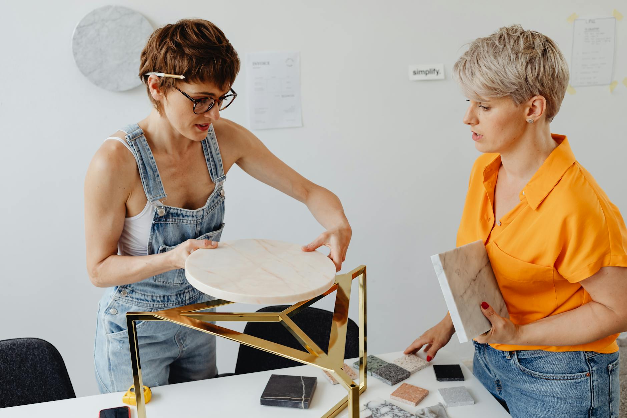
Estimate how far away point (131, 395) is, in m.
1.430
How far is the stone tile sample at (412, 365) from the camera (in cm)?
160.3
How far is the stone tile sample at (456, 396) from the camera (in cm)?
143.1
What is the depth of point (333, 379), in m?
1.532
